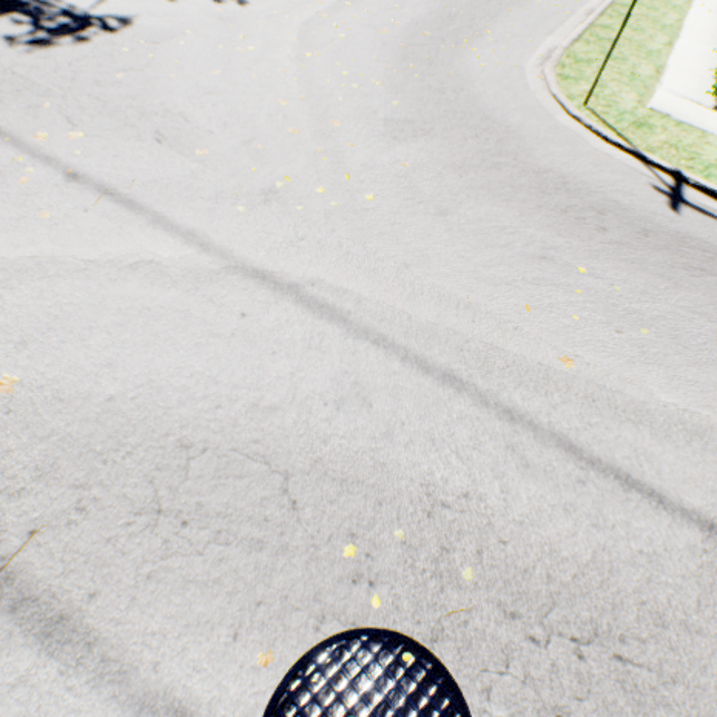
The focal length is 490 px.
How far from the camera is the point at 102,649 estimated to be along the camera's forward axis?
8.97ft

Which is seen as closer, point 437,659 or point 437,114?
point 437,659

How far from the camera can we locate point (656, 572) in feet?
10.9

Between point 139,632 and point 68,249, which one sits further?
point 68,249

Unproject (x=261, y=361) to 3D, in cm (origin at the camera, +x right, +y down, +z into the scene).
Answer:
(-74, 1, 392)

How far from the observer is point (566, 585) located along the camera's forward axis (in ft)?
10.5

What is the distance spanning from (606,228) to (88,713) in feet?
20.7

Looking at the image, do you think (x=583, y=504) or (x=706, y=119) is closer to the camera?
(x=583, y=504)

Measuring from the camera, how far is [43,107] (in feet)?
18.4

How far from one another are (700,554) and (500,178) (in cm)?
461

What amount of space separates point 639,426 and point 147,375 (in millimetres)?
3933

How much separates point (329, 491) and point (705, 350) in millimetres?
4028

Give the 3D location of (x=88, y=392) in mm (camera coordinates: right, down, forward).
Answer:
(-1848, 222, 3586)

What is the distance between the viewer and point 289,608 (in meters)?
2.94

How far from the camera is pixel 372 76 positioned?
7339 millimetres

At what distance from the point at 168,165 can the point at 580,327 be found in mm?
4556

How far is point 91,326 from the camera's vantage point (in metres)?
3.92

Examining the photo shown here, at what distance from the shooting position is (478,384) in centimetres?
407

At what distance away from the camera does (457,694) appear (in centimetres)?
279

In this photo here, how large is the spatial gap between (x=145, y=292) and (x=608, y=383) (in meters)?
4.05

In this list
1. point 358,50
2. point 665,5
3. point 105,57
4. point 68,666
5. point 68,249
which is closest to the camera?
point 68,666

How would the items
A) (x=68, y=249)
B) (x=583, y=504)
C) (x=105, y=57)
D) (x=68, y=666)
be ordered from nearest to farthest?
(x=68, y=666) → (x=583, y=504) → (x=68, y=249) → (x=105, y=57)

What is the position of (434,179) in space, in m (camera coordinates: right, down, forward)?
(0.94, -2.19, 5.85)
